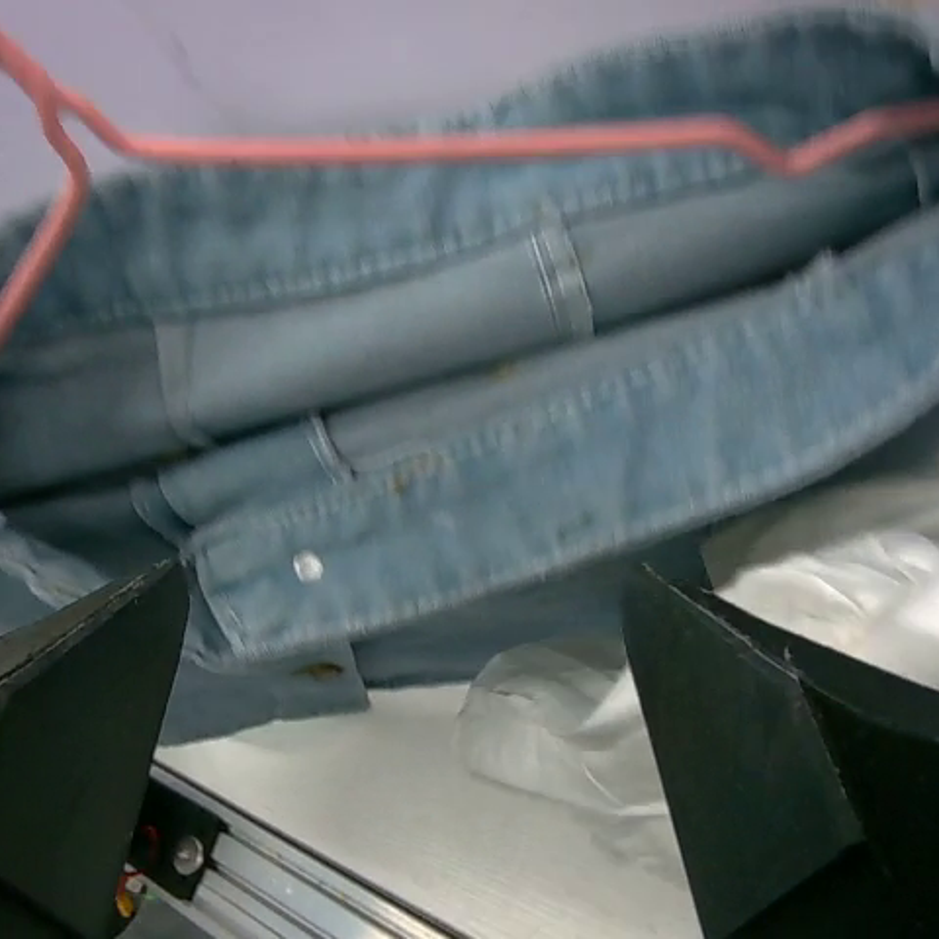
What's the distance between the gripper's fingertips and the denim garment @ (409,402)? Tell me briefly.
Distance from the fingertips to the denim garment: 8 cm.
